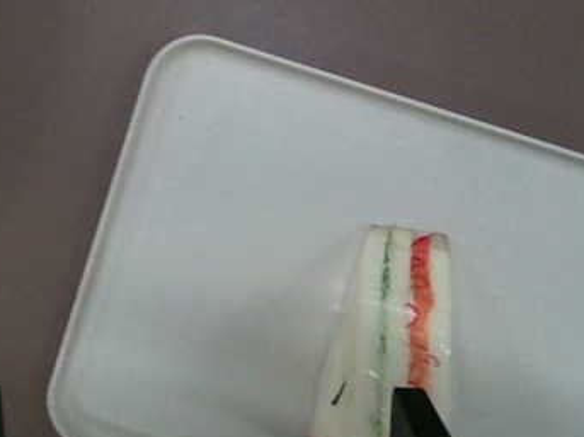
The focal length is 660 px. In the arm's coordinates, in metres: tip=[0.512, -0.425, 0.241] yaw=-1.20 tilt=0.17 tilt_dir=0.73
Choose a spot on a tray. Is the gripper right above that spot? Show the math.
Tray: at (232, 211)
Going straight down, the gripper lands at: (253, 269)
Gap right in the picture ≈ -0.012 m
Gap up in the picture ≈ 0.035 m
Picture right, in the arm's axes = (cos(yaw), sin(yaw)) = (cos(-1.20), sin(-1.20)) = (0.362, -0.932)
Picture up, in the arm's axes = (-sin(yaw), cos(yaw)) = (0.932, 0.362)
Move = gap right × picture right + gap up × picture up = -0.012 × (0.362, -0.932) + 0.035 × (0.932, 0.362) = (0.028, 0.024) m
Target = tip + move = (0.512, -0.425) + (0.028, 0.024) = (0.540, -0.401) m
Length of the move = √(0.028² + 0.024²) = 0.037 m
Lined up (within 0.02 m)? 0.037 ≥ 0.02, so no
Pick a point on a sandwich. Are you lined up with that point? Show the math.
Sandwich: at (392, 349)
Going straight down, the gripper lands at: (253, 269)
Gap right in the picture ≈ 0.076 m
Gap up in the picture ≈ -0.038 m
Picture right, in the arm's axes = (cos(yaw), sin(yaw)) = (cos(-1.20), sin(-1.20)) = (0.362, -0.932)
Picture up, in the arm's axes = (-sin(yaw), cos(yaw)) = (0.932, 0.362)
Move = gap right × picture right + gap up × picture up = 0.076 × (0.362, -0.932) + (-0.038) × (0.932, 0.362) = (-0.008, -0.085) m
Target = tip + move = (0.512, -0.425) + (-0.008, -0.085) = (0.504, -0.510) m
Length of the move = √((-0.008)² + (-0.085)²) = 0.085 m
Lined up (within 0.02 m)? 0.085 ≥ 0.02, so no
